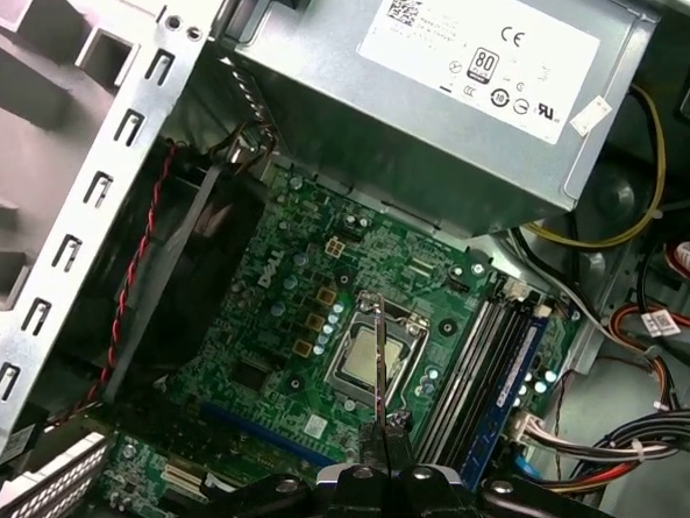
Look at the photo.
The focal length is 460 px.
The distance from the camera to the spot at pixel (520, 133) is 0.16m.
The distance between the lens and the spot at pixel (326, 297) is 0.29m.
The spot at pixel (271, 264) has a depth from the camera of 0.30m.
